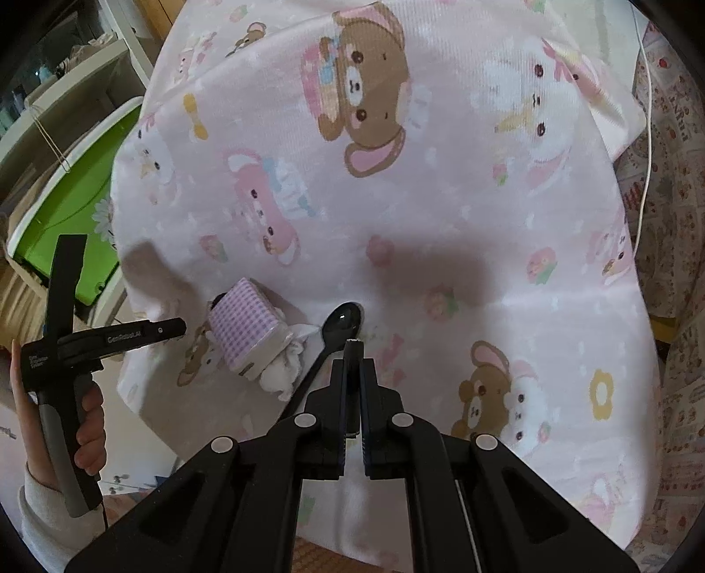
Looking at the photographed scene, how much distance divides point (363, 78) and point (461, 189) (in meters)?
0.077

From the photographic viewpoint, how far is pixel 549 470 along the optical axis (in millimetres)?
107

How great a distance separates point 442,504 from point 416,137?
0.465ft

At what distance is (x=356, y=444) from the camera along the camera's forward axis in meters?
0.158

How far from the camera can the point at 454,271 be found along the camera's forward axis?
17.7 cm

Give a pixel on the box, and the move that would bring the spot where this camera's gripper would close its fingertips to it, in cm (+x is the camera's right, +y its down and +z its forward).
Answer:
(245, 326), offset (-7.9, -1.4, 5.8)

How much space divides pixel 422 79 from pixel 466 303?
149 millimetres

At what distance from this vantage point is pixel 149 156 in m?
0.148

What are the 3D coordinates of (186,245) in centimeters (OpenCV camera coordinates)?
(-15.3, -4.8, 21.4)

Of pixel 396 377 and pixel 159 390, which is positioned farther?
pixel 159 390

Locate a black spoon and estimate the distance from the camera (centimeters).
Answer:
(331, 335), 20.2 centimeters

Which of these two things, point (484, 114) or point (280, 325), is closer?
point (484, 114)

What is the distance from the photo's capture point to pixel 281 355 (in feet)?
0.647

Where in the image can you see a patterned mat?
(674, 265)

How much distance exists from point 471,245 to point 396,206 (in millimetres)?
55

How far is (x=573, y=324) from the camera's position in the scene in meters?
0.149

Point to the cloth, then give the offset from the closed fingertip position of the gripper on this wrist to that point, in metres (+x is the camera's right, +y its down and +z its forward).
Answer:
(441, 199), offset (0.049, -0.091, 0.009)

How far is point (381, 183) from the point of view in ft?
0.453

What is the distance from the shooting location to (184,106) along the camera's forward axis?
0.376 ft

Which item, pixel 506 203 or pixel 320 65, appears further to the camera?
pixel 506 203

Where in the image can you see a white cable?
(650, 145)

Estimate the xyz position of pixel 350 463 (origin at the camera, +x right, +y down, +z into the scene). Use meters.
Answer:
(-0.001, 0.108, 0.152)
